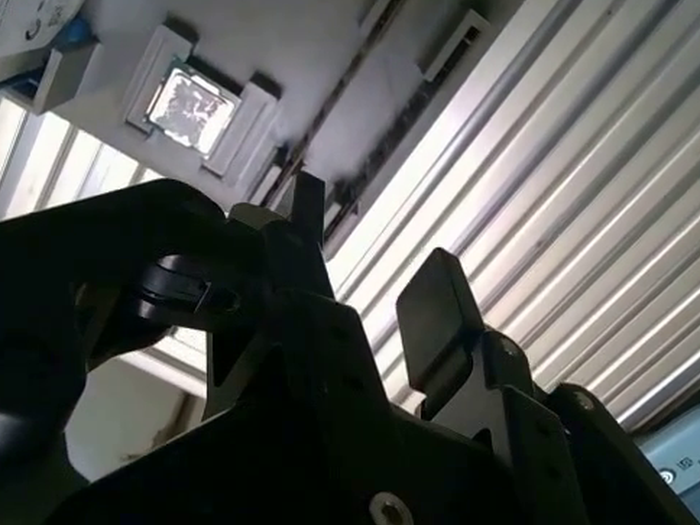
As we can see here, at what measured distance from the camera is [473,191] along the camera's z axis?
1.041ft

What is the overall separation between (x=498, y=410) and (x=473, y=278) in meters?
0.256

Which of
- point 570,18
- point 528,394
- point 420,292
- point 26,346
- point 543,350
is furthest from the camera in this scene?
point 543,350

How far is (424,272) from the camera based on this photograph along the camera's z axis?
6.03 inches

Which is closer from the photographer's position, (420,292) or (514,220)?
(420,292)

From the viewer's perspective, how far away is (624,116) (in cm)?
29.6

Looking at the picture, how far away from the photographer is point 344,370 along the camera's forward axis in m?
0.082

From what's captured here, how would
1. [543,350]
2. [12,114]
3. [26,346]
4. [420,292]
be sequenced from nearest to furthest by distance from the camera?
[26,346] < [420,292] < [12,114] < [543,350]

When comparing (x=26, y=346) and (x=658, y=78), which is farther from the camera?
(x=658, y=78)

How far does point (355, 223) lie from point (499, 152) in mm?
87

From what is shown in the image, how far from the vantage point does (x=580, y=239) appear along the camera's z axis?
33.1 centimetres

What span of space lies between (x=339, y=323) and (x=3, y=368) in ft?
0.154

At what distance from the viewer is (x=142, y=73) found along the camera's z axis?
27.2 centimetres

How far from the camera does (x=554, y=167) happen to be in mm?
310

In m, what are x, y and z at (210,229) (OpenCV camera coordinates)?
(-0.025, -0.006, 0.105)

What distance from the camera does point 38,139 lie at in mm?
305

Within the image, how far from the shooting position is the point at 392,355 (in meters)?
0.373

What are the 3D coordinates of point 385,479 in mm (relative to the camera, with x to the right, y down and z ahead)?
(4, 26, 68)

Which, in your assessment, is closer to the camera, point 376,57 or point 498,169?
point 376,57

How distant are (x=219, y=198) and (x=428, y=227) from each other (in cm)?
11.9

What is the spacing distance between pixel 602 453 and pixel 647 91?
9.79 inches

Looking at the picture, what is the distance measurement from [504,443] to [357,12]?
9.08 inches

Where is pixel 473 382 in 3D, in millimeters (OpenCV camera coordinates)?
(24, 24, 112)
